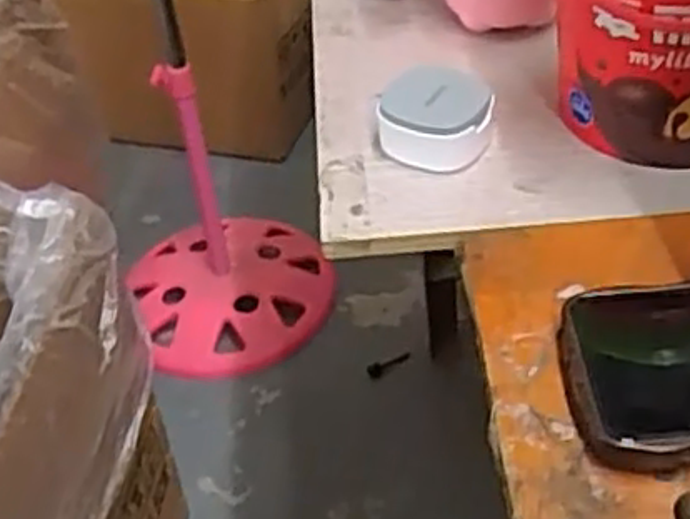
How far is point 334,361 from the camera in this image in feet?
4.524

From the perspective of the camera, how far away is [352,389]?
1350 millimetres

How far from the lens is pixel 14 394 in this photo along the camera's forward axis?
2.525ft

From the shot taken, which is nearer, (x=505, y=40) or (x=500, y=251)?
(x=500, y=251)

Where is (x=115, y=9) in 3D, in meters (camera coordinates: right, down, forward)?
(-0.337, -0.368, 1.508)

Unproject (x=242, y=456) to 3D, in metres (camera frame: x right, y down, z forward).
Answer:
(-0.125, 0.239, 1.303)

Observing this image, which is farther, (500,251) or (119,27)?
(119,27)

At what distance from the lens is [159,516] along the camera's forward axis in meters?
1.128

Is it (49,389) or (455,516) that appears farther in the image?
(455,516)

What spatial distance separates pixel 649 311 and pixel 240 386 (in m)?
0.872

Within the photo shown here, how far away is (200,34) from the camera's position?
1.627 m

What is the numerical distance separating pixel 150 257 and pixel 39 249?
661 mm

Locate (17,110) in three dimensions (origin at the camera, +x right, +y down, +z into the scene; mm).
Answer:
(-392, -179, 1246)

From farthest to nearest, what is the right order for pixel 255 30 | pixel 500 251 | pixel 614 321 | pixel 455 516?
1. pixel 255 30
2. pixel 455 516
3. pixel 614 321
4. pixel 500 251

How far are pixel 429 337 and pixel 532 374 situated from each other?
3.139 ft

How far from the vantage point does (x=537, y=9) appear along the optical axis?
59.1 cm

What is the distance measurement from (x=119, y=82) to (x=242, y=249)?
358 mm

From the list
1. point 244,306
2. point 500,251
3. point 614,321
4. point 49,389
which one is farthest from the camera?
point 244,306

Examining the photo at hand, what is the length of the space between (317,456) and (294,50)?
0.644m

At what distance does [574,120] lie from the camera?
0.513 metres

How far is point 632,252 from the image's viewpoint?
437mm

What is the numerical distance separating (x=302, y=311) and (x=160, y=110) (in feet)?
1.465

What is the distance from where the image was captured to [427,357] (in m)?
1.368
